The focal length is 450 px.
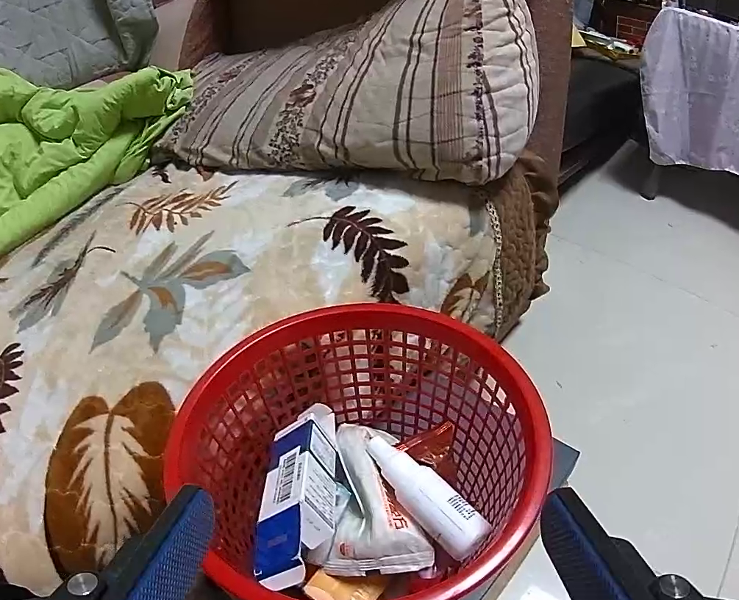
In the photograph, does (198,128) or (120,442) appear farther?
(198,128)

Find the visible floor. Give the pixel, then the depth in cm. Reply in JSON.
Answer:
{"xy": [717, 374], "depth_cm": 76.6}

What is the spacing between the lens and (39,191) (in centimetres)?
58.9

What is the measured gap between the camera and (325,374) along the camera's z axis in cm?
32.3

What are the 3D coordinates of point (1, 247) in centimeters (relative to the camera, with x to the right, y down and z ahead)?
(-57.1, -10.8, 53.1)

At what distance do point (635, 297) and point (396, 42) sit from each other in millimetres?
858

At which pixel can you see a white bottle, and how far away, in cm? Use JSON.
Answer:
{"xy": [430, 499], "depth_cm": 24.9}

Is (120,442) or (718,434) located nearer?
(120,442)

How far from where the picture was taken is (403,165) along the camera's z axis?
47.1cm

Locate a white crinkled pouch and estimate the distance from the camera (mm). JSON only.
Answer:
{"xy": [379, 521], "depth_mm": 250}

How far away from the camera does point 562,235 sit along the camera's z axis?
1233 mm

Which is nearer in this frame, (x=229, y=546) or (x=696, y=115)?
(x=229, y=546)

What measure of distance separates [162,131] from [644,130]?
1512 mm

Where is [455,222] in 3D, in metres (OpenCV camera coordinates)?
(0.087, -0.081, 0.451)

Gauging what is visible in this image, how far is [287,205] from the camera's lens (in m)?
0.475

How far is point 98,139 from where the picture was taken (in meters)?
0.639

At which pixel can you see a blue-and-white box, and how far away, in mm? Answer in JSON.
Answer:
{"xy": [298, 499], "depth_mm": 217}

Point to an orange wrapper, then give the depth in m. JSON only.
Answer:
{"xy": [345, 588], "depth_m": 0.251}

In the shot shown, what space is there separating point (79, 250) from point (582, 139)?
1416 mm

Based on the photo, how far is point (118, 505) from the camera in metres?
0.229

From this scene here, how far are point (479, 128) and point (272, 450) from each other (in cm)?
35.4

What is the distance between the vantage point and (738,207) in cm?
140.5
